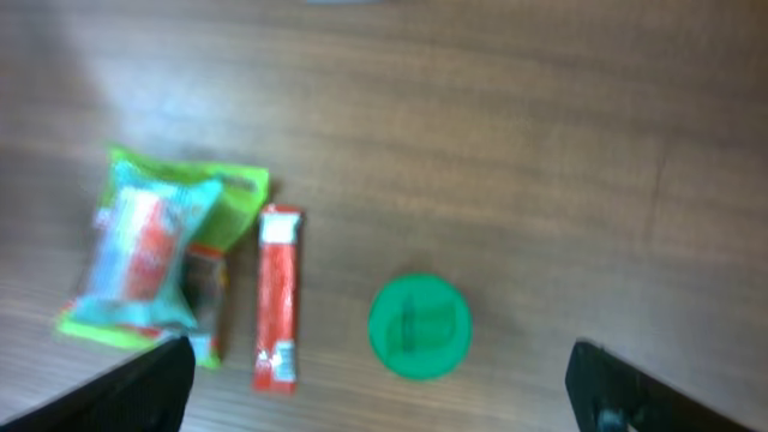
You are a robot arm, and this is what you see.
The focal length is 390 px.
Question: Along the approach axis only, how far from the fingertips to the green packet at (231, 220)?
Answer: 22.5 cm

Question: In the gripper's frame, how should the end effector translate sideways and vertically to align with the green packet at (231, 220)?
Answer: Left by 12.8 cm, down by 6.9 cm

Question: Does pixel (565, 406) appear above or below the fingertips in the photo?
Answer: Below

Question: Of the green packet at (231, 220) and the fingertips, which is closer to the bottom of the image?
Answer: The fingertips

